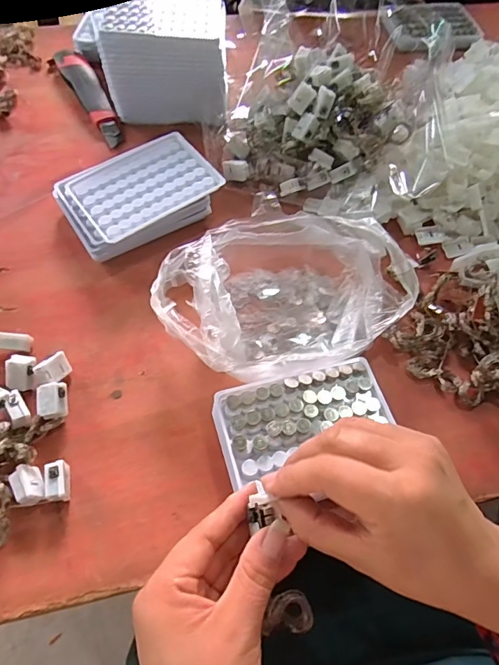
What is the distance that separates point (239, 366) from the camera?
348 mm

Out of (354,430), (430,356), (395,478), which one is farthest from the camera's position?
(430,356)

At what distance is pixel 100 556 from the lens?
1.044 ft

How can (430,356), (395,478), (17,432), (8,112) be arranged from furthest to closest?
(8,112)
(430,356)
(17,432)
(395,478)

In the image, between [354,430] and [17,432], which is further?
[17,432]

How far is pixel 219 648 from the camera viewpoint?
217 millimetres

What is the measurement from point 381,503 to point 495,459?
209 millimetres

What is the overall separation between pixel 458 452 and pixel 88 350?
0.325 metres

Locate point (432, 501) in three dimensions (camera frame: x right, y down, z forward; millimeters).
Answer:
(86, 79, 208)

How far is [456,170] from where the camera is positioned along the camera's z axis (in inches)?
18.49

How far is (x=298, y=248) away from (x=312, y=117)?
0.463 ft

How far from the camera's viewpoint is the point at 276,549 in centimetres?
24.6

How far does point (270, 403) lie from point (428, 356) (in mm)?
155

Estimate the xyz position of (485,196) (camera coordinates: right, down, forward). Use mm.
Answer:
(252, -144, 483)

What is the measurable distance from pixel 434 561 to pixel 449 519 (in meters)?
0.021

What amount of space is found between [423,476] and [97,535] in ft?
0.775

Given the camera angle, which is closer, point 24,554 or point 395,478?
point 395,478

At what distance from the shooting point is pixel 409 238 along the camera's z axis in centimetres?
48.5

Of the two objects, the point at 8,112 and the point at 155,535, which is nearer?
the point at 155,535

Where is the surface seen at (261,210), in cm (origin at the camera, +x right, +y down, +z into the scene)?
(1.1, -10.8, 41.1)

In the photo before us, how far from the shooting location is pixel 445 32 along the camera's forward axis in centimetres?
46.3

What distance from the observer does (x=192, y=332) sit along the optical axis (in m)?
0.359

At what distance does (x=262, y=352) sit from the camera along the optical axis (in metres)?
0.408
